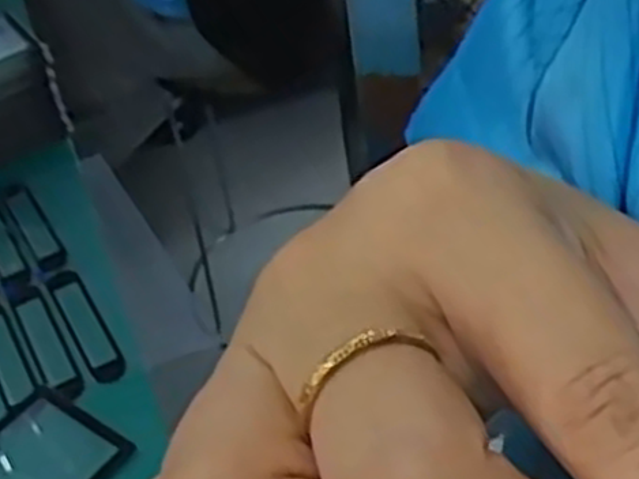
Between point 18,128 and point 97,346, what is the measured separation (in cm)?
16.5

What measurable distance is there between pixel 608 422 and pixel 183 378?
322mm

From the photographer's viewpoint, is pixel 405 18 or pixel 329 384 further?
pixel 405 18

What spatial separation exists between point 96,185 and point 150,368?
15.8 centimetres

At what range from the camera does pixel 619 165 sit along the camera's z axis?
7.66 inches

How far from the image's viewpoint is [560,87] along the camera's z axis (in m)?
0.205

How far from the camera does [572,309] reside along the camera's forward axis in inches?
5.32

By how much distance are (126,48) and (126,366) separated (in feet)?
2.896

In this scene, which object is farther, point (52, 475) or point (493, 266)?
point (52, 475)

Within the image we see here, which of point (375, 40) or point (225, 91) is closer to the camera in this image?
point (375, 40)

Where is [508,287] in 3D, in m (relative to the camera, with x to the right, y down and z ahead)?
(0.025, 0.007, 0.138)

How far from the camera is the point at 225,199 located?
5.600 feet

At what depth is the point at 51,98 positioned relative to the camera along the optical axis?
563 mm

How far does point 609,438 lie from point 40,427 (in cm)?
33.0

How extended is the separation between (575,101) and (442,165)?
0.064 meters

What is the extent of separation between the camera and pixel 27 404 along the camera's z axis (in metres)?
0.425

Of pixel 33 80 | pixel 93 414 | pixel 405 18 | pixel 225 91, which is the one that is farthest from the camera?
pixel 225 91

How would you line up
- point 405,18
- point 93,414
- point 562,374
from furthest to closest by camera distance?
point 93,414 > point 405,18 > point 562,374

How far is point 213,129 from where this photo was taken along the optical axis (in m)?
1.826

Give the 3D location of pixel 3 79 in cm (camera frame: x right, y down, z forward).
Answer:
(-16.9, -8.5, 54.5)

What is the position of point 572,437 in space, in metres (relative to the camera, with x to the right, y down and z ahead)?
(0.032, 0.025, 0.129)

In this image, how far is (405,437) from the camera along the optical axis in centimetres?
12.0

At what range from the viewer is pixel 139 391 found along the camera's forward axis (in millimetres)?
429
